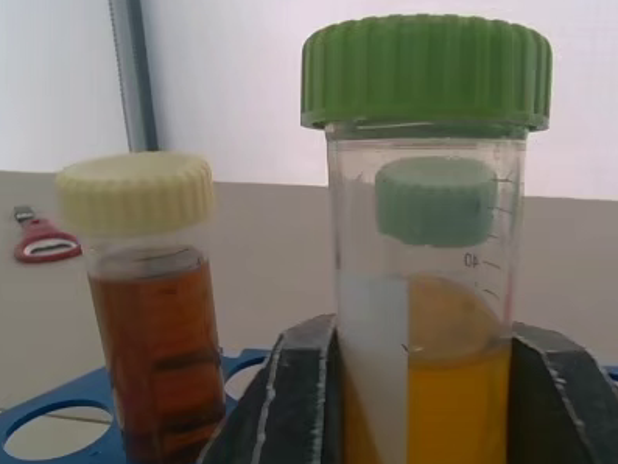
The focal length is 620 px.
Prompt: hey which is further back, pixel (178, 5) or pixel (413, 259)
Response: Pixel (178, 5) is the more distant one.

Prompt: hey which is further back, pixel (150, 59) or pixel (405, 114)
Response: Pixel (150, 59) is the more distant one.

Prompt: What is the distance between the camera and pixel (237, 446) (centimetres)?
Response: Somewhere near 6.3 centimetres.

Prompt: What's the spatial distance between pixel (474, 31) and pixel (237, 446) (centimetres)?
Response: About 5.1 centimetres apart.

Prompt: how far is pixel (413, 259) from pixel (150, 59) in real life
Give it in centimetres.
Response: 91.6 centimetres or so.

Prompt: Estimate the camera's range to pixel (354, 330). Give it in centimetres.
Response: It's roughly 8.0 centimetres from the lens.

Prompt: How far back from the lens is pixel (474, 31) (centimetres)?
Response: That's 6.8 centimetres.

